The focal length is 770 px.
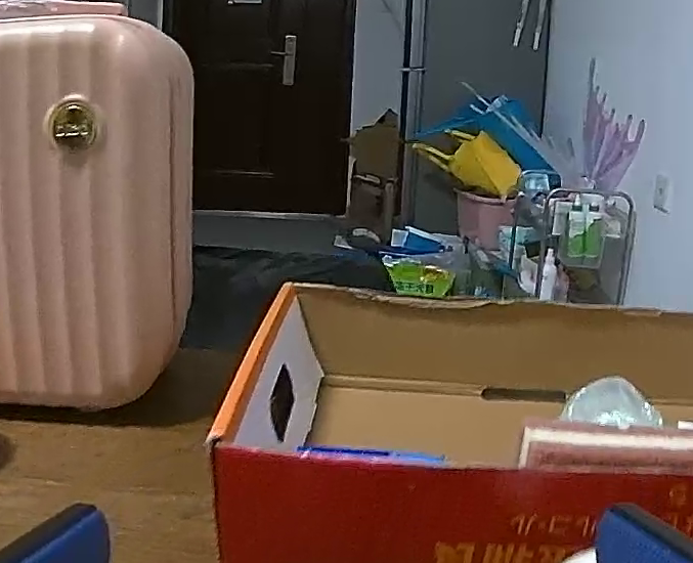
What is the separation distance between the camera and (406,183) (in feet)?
9.958

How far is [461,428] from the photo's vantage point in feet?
1.519

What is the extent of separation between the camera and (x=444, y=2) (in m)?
2.807

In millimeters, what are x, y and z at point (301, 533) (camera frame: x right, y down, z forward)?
(-18, 99, 289)

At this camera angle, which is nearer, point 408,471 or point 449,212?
point 408,471

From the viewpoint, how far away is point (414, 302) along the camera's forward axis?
0.491 meters

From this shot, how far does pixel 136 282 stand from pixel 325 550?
0.639 feet

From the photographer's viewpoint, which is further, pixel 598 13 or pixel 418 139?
pixel 418 139

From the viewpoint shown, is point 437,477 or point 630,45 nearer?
point 437,477

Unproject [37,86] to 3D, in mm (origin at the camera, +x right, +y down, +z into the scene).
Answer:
(-165, -106, 378)

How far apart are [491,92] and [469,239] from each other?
617 millimetres

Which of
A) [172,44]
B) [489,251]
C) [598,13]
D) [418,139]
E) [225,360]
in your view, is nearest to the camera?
[172,44]

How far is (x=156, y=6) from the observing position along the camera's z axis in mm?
4324

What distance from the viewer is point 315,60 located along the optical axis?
4.546 meters

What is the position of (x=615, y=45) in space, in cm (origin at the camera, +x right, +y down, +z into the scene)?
(79.6, -71.0, 211.0)

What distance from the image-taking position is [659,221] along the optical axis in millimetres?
1787

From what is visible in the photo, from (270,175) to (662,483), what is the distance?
4571 mm

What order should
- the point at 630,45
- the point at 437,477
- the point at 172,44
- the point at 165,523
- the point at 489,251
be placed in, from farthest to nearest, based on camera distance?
the point at 489,251 → the point at 630,45 → the point at 172,44 → the point at 165,523 → the point at 437,477

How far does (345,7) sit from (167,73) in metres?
4.324

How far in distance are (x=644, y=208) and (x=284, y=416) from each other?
1737mm

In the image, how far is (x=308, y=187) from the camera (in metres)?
4.769

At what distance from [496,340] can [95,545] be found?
1.296ft

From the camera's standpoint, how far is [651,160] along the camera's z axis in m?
1.846
